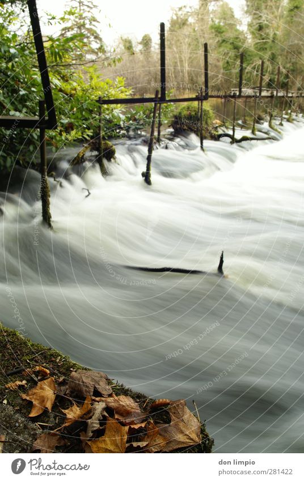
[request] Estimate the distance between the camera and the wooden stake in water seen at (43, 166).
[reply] 16.2 ft
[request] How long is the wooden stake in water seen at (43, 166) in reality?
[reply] 3.4 ft
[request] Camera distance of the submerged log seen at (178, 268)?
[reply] 15.1 ft
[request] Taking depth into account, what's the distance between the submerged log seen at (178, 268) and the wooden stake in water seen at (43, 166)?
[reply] 4.6 ft
